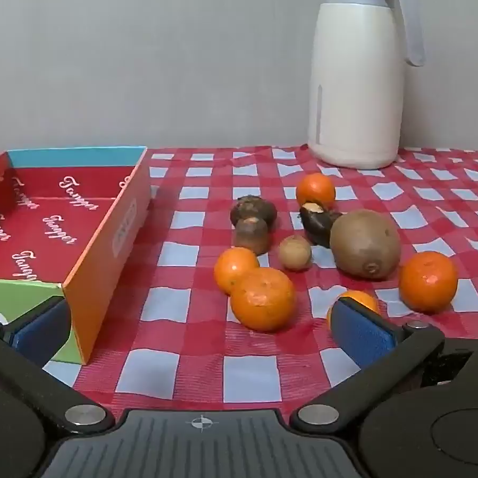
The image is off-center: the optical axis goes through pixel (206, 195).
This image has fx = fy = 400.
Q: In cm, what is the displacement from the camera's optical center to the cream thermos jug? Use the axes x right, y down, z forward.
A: (19.2, -18.8, 42.2)
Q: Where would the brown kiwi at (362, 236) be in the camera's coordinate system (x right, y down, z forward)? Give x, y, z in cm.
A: (11.3, 2.3, 26.4)
